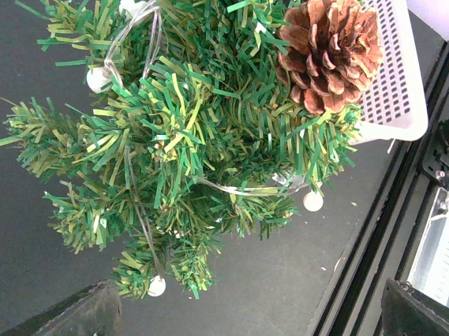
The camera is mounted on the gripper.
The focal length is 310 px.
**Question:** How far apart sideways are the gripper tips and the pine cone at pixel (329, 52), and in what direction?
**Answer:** right: 1.1 in

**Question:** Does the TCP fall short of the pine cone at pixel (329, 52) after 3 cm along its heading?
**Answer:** yes

